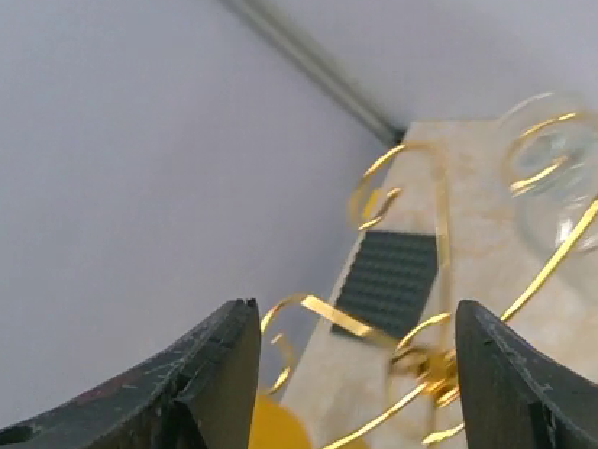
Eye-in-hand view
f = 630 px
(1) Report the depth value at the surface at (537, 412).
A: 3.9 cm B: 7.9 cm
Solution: B
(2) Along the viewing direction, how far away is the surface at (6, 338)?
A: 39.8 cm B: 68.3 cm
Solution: B
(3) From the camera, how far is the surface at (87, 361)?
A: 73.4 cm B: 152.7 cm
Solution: A
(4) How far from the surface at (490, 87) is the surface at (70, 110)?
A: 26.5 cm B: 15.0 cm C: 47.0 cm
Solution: C
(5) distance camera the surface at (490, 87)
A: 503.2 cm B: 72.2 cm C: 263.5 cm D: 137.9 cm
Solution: B
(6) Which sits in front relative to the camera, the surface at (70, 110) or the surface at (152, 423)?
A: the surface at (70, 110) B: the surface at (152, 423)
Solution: B
